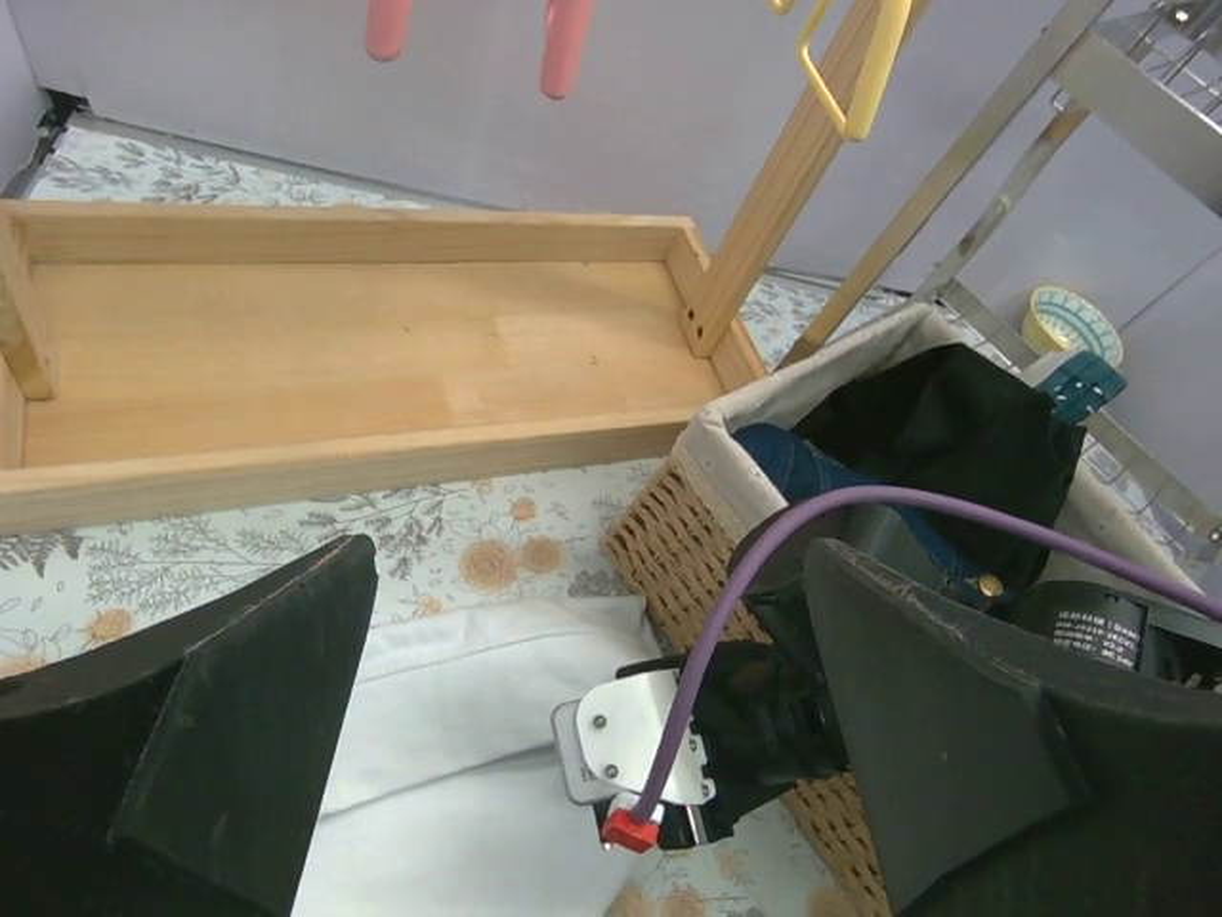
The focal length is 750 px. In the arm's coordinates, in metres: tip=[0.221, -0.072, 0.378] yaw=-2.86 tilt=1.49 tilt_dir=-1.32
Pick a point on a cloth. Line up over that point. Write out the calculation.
Cloth: at (447, 816)
Going straight down, the gripper lands at: (386, 832)
Error right in the image ≈ 0.034 m
Error up in the image ≈ 0.011 m
Image right, in the arm's axes = (cos(yaw), sin(yaw)) = (cos(-2.86), sin(-2.86)) = (-0.961, -0.278)
Image up, in the arm's axes = (-sin(yaw), cos(yaw)) = (0.278, -0.961)
Move = error right × image right + error up × image up = 0.034 × (-0.961, -0.278) + 0.011 × (0.278, -0.961) = (-0.030, -0.020) m
Target = tip + move = (0.221, -0.072) + (-0.030, -0.020) = (0.191, -0.092) m
Length of the move = √((-0.030)² + (-0.020)²) = 0.036 m
Lined up before moving (within 0.02 m)? 0.036 ≥ 0.02, so no
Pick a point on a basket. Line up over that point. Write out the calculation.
Basket: at (707, 497)
Going straight down, the gripper lands at: (386, 832)
Error right in the image ≈ 0.145 m
Error up in the image ≈ 0.169 m
Image right, in the arm's axes = (cos(yaw), sin(yaw)) = (cos(-2.86), sin(-2.86)) = (-0.961, -0.278)
Image up, in the arm's axes = (-sin(yaw), cos(yaw)) = (0.278, -0.961)
Move = error right × image right + error up × image up = 0.145 × (-0.961, -0.278) + 0.169 × (0.278, -0.961) = (-0.092, -0.203) m
Target = tip + move = (0.221, -0.072) + (-0.092, -0.203) = (0.129, -0.275) m
Length of the move = √((-0.092)² + (-0.203)²) = 0.223 m
Lined up before moving (within 0.02 m)? 0.223 ≥ 0.02, so no
